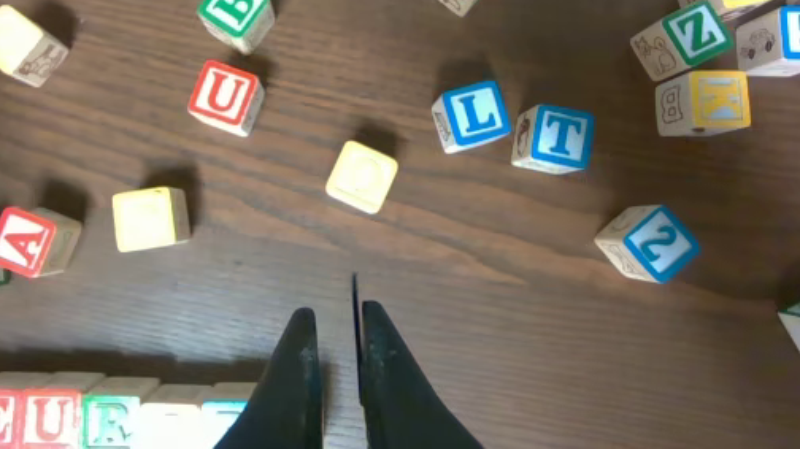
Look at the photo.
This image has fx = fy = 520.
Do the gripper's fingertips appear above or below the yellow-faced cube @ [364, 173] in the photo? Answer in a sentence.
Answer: In the photo, the gripper's fingertips are below the yellow-faced cube @ [364, 173].
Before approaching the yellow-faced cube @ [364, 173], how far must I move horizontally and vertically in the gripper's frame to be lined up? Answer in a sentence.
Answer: To line the gripper up with the yellow-faced cube @ [364, 173] in its own frame, it should move 1.9 centimetres right and 4.5 centimetres down.
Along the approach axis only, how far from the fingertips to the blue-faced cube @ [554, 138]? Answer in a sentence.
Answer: The blue-faced cube @ [554, 138] lies ahead of the gripper tips, along the gripper axis, by 17.7 centimetres.
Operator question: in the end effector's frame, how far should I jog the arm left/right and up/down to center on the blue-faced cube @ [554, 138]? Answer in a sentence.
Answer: The sideways and vertical offset from the gripper's axis to the blue-faced cube @ [554, 138] is 11.8 centimetres right and 2.9 centimetres down.
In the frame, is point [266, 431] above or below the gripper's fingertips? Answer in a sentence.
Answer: In the frame, point [266, 431] is below the gripper's fingertips.
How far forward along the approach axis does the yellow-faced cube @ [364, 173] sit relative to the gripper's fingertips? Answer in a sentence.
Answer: Only counting the approach direction, the yellow-faced cube @ [364, 173] is forward of the fingertip plane by 16.7 centimetres.
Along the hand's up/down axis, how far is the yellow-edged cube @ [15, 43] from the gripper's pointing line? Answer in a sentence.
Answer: In the eye-in-hand camera, the up/down gap between the gripper's aim and the yellow-edged cube @ [15, 43] is 1.4 centimetres up.
